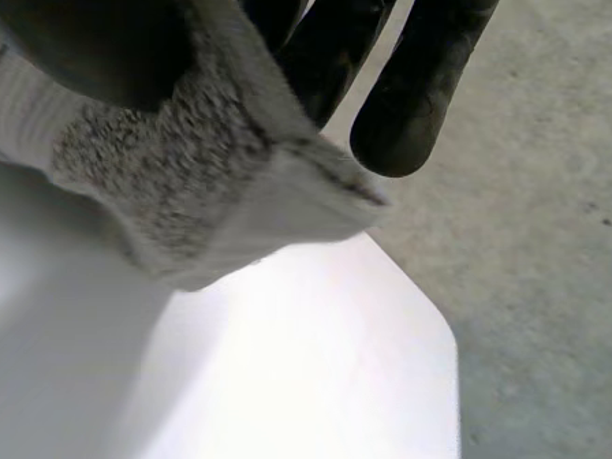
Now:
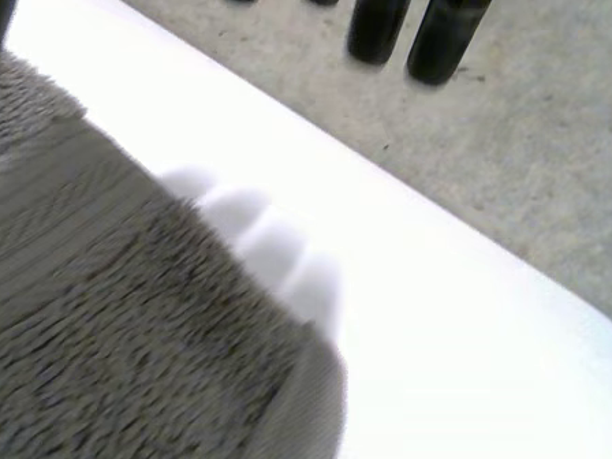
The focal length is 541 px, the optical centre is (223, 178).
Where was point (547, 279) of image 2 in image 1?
[411, 284]
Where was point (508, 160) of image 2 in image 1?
[406, 200]
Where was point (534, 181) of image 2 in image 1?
[419, 217]
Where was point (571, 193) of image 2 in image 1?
[441, 231]
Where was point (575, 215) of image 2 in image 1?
[440, 246]
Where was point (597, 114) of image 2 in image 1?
[468, 183]
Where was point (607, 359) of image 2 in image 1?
[416, 340]
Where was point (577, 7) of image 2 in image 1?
[471, 110]
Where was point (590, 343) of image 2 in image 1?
[412, 329]
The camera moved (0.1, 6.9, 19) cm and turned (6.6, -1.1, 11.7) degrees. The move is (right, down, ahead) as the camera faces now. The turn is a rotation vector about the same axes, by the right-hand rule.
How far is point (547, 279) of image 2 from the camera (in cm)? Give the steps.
In image 1: (411, 284)
Lens distortion: small
Without the rotation = (411, 284) rotated by (-6.6, 1.1, -11.7) degrees = (452, 308)
Disparity in x = 452 - 547 = -95 px
Pixels from centre = 452 - 223 = 229 px
Depth = (focal length * move right - pixels from centre * move ahead) / disparity = (541 * 0.1 - 229 * 19) / (-95) = (54.1 - 4351) / (-95) = -4296.9 / (-95) = 45.2 cm
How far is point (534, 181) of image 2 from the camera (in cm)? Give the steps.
In image 1: (419, 217)
Lens distortion: small
Without the rotation = (419, 217) rotated by (-6.6, 1.1, -11.7) degrees = (443, 238)
Disparity in x = 443 - 534 = -91 px
Pixels from centre = 443 - 223 = 220 px
Depth = (focal length * move right - pixels from centre * move ahead) / disparity = (541 * 0.1 - 220 * 19) / (-91) = (54.1 - 4180) / (-91) = -4125.9 / (-91) = 45.3 cm
